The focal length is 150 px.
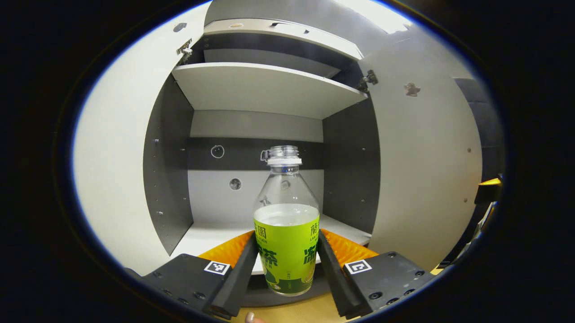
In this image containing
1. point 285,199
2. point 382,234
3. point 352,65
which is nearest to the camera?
point 285,199

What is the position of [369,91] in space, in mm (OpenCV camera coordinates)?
(224, -221, 297)

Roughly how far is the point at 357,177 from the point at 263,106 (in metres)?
0.39

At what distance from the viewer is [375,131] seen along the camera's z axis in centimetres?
31.4

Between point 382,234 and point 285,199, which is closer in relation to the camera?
point 285,199

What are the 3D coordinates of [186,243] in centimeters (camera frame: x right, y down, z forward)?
(-25.2, 22.7, 23.7)

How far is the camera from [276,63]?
373 millimetres

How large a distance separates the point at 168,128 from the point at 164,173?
113 mm

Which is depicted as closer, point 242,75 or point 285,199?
point 285,199

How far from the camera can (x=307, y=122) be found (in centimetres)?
52.9

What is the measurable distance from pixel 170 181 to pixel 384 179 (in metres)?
0.50

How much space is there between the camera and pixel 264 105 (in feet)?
1.38

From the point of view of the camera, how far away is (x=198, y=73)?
8.26 inches

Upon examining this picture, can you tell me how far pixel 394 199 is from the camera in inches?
9.61

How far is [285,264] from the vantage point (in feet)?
0.31

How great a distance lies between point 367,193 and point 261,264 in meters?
0.33

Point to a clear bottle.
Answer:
(286, 224)

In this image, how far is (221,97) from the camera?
34.1cm
